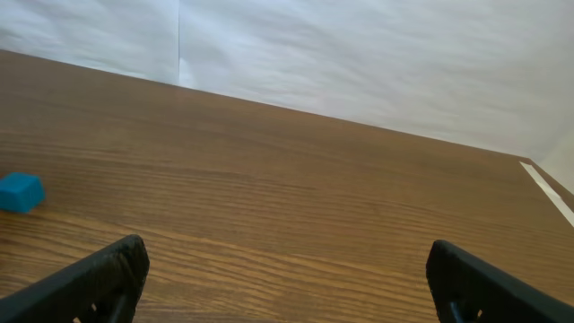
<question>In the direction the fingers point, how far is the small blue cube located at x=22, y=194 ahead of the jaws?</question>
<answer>Looks like 155 millimeters.</answer>
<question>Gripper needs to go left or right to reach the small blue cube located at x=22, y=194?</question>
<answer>The small blue cube located at x=22, y=194? left.</answer>
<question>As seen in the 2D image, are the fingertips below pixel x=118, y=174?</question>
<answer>Yes.</answer>
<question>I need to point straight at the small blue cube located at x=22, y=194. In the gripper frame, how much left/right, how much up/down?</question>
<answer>Shift 256 millimeters to the left and 84 millimeters down.</answer>
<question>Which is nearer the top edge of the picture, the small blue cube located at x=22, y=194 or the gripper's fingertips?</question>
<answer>The small blue cube located at x=22, y=194 is nearer the top of the picture than the gripper's fingertips.</answer>
